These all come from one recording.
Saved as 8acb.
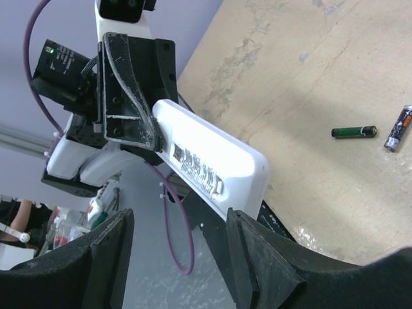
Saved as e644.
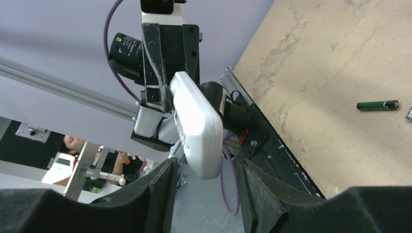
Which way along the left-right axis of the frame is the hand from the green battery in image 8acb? Left.
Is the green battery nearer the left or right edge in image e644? Right.
